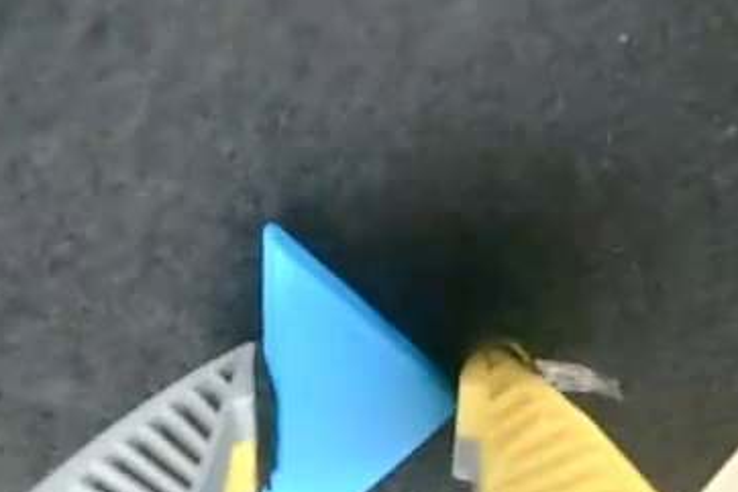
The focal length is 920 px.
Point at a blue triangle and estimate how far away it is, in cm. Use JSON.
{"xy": [331, 399], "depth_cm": 11.5}
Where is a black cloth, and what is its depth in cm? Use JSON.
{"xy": [102, 1], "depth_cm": 9.7}
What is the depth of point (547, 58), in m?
0.101
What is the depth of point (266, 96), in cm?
10.3
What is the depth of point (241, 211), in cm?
10.9
